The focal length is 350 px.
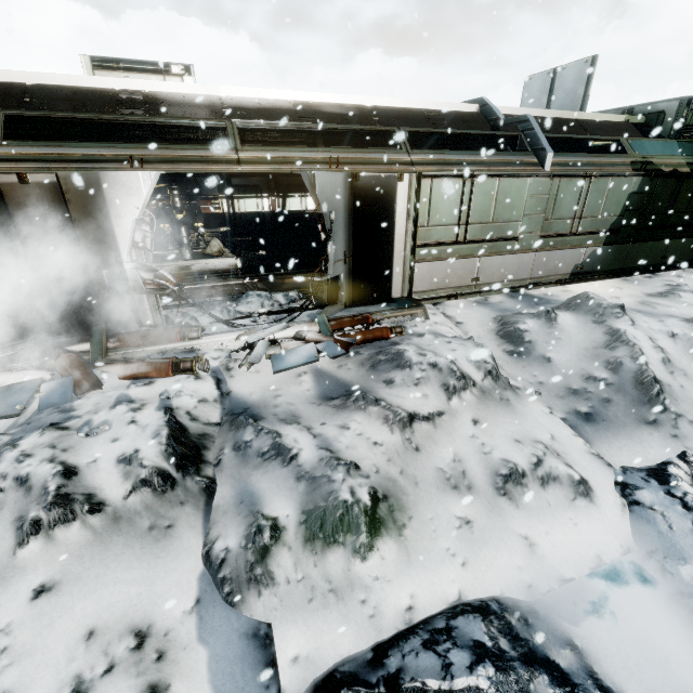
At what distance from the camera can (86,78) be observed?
7133mm

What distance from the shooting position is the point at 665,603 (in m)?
3.54

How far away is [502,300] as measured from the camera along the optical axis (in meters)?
8.85

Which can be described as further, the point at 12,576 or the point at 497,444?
the point at 497,444

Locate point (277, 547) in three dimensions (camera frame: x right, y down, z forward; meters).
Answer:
(-0.67, 1.96, 3.38)

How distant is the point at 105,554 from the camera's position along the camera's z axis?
3.19m

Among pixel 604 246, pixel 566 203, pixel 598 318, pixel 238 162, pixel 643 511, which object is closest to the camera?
pixel 643 511

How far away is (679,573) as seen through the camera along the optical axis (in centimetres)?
364

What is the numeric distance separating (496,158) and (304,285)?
6150 mm

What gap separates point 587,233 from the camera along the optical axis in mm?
9438

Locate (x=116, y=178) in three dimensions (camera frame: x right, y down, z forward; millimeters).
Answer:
(-3421, -2504, 5152)

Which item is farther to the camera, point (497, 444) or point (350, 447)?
point (497, 444)

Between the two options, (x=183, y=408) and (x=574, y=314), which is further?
(x=574, y=314)

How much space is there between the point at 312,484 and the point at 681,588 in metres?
3.93

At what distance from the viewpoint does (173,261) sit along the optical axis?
1217 centimetres

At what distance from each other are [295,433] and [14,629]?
275 cm

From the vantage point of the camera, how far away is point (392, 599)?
3344 mm

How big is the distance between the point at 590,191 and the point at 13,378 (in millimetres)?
12613

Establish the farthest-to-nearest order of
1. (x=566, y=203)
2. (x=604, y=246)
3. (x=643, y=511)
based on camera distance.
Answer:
(x=604, y=246) > (x=566, y=203) > (x=643, y=511)

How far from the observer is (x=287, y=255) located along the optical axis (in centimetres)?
1338

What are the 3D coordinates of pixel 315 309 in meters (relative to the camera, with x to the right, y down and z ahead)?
(-0.68, -0.83, 7.66)

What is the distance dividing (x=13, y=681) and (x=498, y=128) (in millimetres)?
13050

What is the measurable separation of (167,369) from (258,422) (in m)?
1.97
